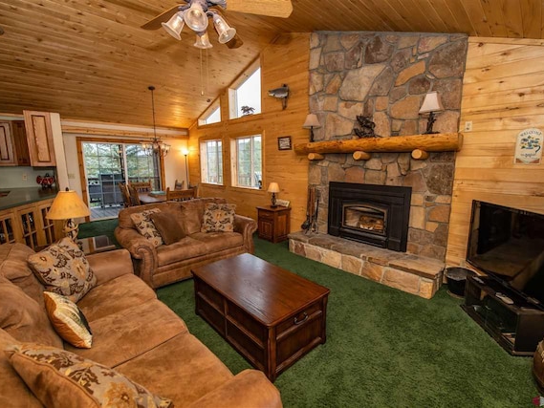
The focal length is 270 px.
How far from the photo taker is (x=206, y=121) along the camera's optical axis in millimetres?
7215

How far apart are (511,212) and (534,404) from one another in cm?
134

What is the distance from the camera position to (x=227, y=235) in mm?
3560

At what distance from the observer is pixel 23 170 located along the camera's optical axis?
514 centimetres

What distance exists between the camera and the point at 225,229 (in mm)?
3699

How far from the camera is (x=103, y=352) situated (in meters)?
1.42

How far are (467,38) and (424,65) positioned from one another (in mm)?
446

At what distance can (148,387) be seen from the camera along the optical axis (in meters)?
1.20

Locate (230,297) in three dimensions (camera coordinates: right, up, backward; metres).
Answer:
(-0.30, -0.68, -1.95)

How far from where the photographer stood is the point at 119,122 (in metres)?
6.70

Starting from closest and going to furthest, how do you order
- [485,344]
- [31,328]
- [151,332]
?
[31,328] < [151,332] < [485,344]

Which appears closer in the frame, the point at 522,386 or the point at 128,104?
the point at 522,386

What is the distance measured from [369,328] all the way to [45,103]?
670 cm

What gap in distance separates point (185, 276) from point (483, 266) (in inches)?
123

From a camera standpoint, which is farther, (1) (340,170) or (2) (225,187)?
(2) (225,187)

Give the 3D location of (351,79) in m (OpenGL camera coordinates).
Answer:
(1.16, 1.80, -3.80)

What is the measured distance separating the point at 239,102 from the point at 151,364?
5777mm

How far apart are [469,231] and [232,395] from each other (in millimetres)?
2735

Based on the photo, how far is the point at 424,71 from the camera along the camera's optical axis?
3059 mm

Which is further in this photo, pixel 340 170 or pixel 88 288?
pixel 340 170

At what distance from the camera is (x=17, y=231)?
3.27 m

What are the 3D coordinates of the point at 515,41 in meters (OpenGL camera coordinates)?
(2.32, 1.54, -2.43)

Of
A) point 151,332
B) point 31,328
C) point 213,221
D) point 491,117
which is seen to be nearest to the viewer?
point 31,328
